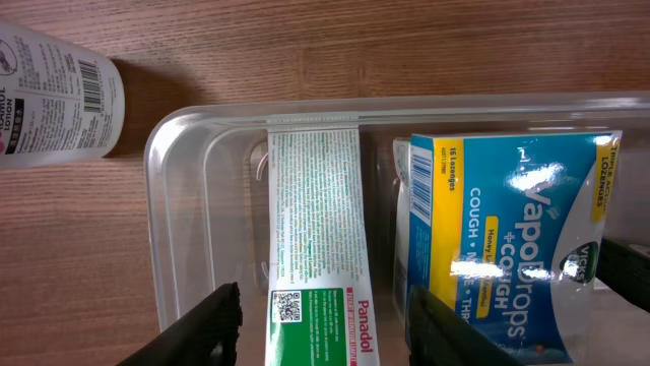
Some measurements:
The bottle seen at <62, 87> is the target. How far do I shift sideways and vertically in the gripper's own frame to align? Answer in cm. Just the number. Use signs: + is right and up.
(-12.7, 4.4)
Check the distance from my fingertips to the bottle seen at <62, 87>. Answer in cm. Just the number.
16.2
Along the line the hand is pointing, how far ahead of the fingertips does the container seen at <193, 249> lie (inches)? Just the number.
1.6
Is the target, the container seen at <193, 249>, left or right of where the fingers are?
left
